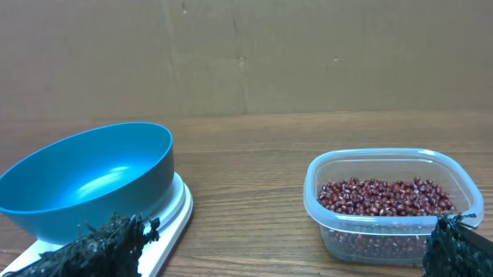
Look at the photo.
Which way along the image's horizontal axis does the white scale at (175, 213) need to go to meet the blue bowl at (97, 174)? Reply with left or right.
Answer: left
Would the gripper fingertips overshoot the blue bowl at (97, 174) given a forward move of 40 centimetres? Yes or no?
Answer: yes
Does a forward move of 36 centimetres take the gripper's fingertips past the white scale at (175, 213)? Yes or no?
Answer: yes
